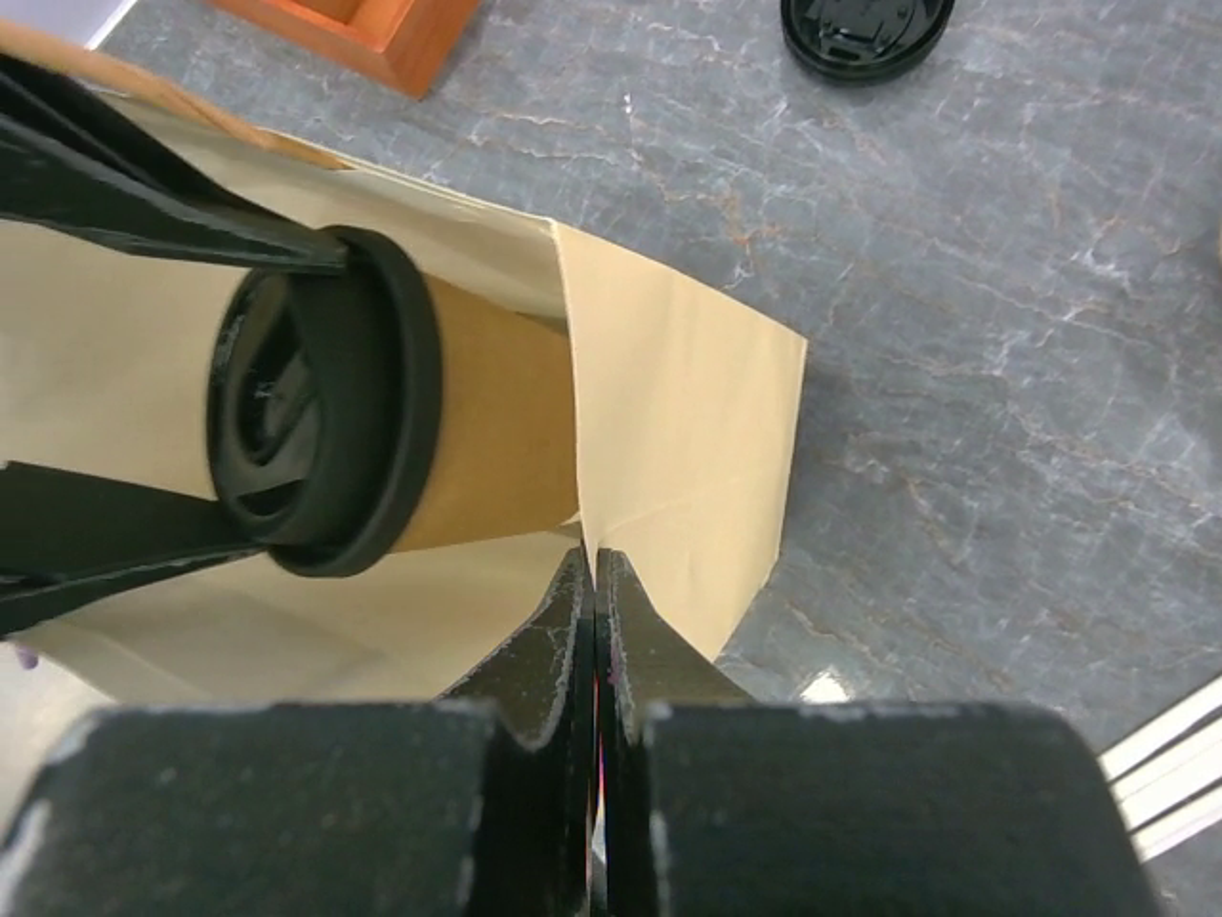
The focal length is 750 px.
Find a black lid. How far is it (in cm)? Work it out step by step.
Location: (860, 42)
Edges: (787, 42), (936, 42)
Size in the image = 936 - 787 = 149 px
Real size ≈ 7.7 cm
Distance from the camera = focal length · real size / size in the image = 750 · 7.7 / 149 = 38.8 cm
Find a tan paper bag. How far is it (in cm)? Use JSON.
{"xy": [79, 339], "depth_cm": 20.3}
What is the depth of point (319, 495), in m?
0.165
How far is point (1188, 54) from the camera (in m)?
0.383
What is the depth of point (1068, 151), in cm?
39.0
